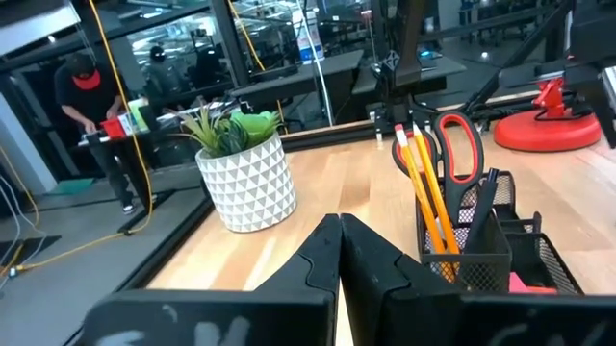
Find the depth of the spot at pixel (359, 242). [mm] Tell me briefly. About 84 mm.
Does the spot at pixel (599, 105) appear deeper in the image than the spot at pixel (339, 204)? no
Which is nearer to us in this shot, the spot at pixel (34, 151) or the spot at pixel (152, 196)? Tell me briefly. The spot at pixel (152, 196), I think.
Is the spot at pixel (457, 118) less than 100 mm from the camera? no
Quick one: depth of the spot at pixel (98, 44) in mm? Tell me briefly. 3301 mm.
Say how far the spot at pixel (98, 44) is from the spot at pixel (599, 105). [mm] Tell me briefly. ~4162 mm
